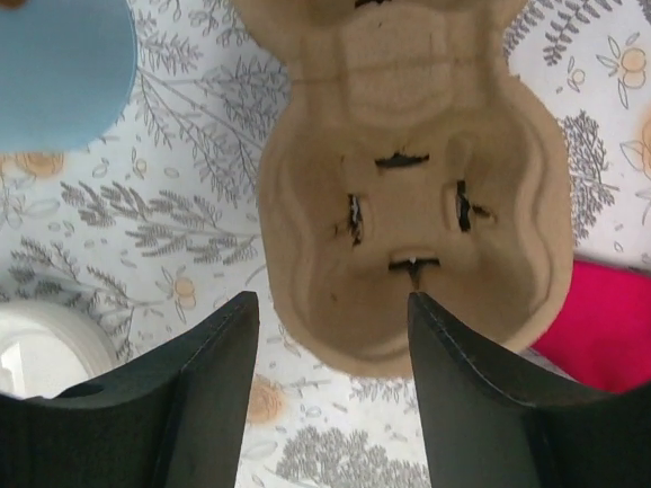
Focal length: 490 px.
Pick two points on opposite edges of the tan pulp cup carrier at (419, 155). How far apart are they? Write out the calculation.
True size ≈ 10.0 cm
Edge pixels: (261, 173), (563, 140)
Apparent size = √((563 − 261)² + (173 − 140)²) = 304 px
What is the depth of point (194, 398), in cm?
8.3
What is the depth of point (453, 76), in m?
0.158
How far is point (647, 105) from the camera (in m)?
0.220
